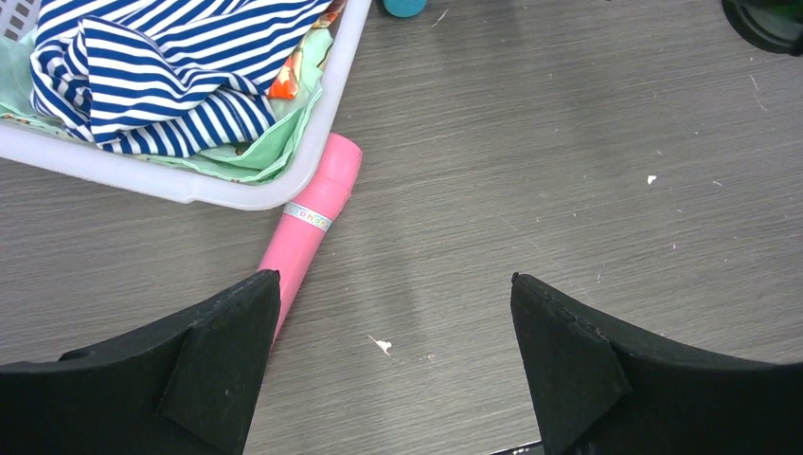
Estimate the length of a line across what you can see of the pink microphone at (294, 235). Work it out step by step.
Physical size ≈ 3.3 cm
Edges: (277, 227), (317, 247)
Apparent size = √((317 - 277)² + (247 - 227)²) = 45 px
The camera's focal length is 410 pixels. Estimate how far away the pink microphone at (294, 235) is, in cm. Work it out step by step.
Distance from the camera = focal length · physical size / apparent size = 410 · 3.3 / 45 = 30.1 cm
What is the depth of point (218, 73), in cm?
25.3
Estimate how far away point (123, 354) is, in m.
0.071
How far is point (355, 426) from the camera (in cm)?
31.3
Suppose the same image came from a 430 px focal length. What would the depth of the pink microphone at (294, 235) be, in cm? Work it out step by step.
Distance from the camera = focal length · physical size / apparent size = 430 · 3.3 / 45 = 31.5 cm
